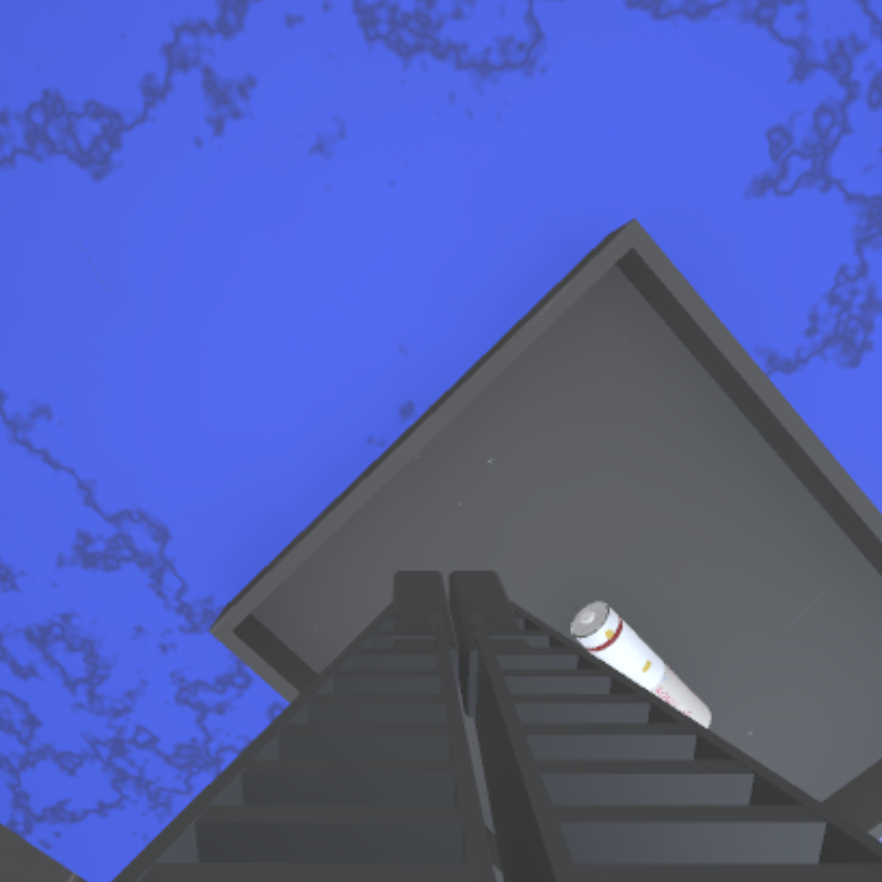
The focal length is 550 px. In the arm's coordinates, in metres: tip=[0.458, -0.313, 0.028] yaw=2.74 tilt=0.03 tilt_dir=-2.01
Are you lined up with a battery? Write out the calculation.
Battery: at (634, 658)
Where the gripper would land: (429, 521)
Offset right in the picture ~ 0.061 m
Offset up in the picture ~ -0.039 m
Picture right, in the arm's axes = (cos(yaw), sin(yaw)) = (cos(2.74), sin(2.74)) = (-0.920, 0.391)
Picture up, in the arm's axes = (-sin(yaw), cos(yaw)) = (-0.391, -0.920)
Move = offset right * picture right + offset up * picture up = 0.061 * (-0.920, 0.391) + (-0.039) * (-0.391, -0.920) = (-0.041, 0.060) m
New position = tip + move = (0.458, -0.313) + (-0.041, 0.060) = (0.417, -0.253) m
Length of the move = sqrt((-0.041)**2 + 0.060**2) = 0.073 m
Lined up (within 0.02 m)? 0.073 >= 0.02, so no
